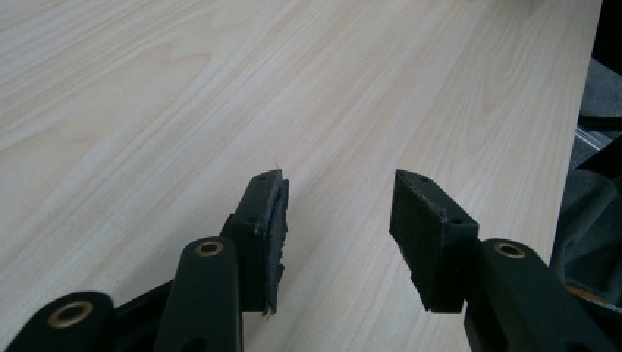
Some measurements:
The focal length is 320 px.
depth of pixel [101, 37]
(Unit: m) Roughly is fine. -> 0.18 m
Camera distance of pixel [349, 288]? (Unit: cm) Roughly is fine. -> 15 cm
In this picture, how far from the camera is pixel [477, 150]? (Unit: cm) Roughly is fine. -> 21 cm
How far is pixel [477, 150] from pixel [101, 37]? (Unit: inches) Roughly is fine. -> 9 in
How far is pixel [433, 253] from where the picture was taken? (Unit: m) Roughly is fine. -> 0.08 m
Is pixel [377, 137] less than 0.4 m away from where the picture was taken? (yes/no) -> Yes
